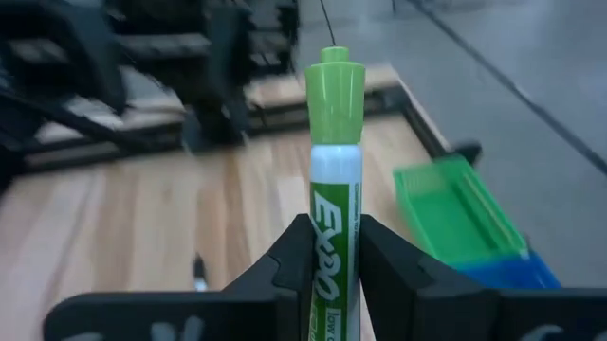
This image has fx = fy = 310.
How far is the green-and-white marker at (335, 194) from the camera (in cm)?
8.9
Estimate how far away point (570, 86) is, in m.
2.09
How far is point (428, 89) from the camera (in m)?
2.13
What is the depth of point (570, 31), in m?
2.59
